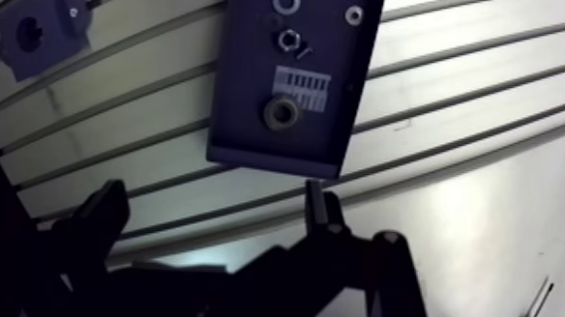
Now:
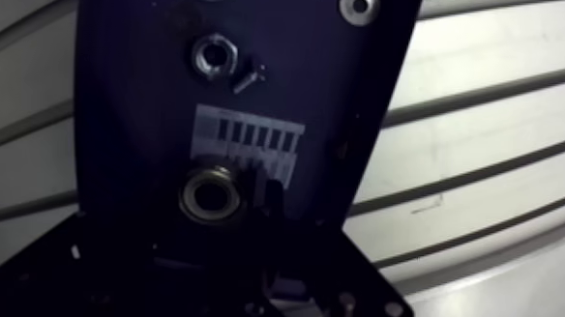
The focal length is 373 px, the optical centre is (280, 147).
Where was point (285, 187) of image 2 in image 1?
[322, 110]
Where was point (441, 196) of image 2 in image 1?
[410, 120]
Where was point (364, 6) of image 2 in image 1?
[357, 15]
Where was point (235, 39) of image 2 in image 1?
[299, 31]
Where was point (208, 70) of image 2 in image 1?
[284, 47]
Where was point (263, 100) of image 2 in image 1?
[310, 62]
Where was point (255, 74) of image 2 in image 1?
[308, 49]
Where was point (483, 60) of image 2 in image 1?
[423, 39]
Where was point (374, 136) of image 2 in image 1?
[365, 75]
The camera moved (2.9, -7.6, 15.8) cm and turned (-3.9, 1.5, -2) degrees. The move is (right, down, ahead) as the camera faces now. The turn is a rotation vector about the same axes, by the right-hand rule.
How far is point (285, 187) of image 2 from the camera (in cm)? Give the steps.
Same point in image 1: (322, 110)
Lens distortion: small
Corrected for the turn = (322, 110) rotated by (3.9, -1.5, 2) degrees = (314, 86)
Disparity in y = 86 − 187 = -101 px
Pixels from centre = 86 − 147 = -61 px
Depth = (focal length × move down − pixels from centre × move ahead) ÷ disparity = (373 × (-7.6) − (-61) × 15.8) ÷ (-101) = (-2834.8 − (-963.8)) ÷ (-101) = -1871 ÷ (-101) = 18.5 cm
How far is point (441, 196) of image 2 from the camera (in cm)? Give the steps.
Same point in image 1: (410, 120)
Lens distortion: too large to triangulate
Depth ≈ 20.1 cm
